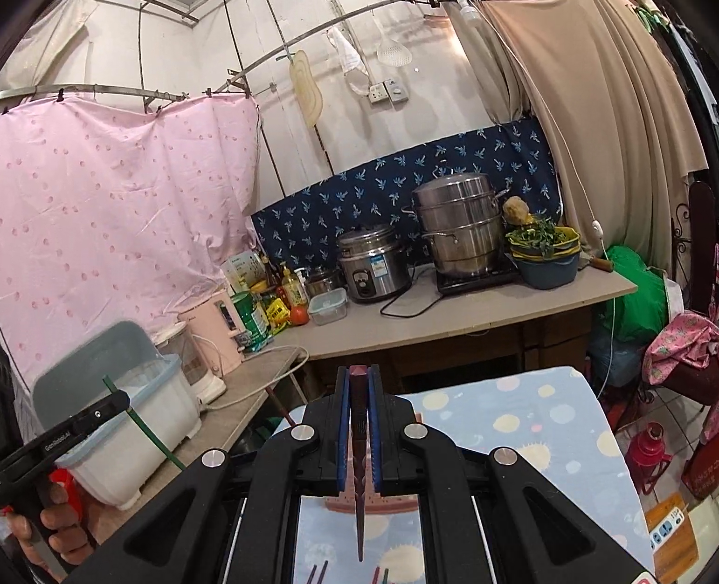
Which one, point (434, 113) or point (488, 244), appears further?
point (434, 113)

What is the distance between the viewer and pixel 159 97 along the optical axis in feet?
2.754

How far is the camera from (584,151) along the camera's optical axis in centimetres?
76.2

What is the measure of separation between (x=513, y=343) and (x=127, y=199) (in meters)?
1.366

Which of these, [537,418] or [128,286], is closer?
[537,418]

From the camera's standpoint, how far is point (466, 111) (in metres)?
1.083

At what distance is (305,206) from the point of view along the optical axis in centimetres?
130.8

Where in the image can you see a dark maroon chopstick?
(359, 481)

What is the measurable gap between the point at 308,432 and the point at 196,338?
84.6cm

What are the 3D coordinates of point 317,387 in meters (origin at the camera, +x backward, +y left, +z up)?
(-1.030, 0.156, -0.355)

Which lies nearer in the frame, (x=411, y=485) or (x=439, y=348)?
(x=411, y=485)

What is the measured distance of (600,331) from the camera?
2.442 feet

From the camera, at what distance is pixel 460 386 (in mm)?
551

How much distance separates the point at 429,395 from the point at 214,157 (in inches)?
49.60

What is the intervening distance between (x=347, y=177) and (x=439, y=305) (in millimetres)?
704

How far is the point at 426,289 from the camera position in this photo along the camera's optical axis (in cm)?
104.5

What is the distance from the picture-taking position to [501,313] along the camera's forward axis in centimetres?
70.9

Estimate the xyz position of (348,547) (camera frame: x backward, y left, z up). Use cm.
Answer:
(-28.7, 1.6, -35.7)
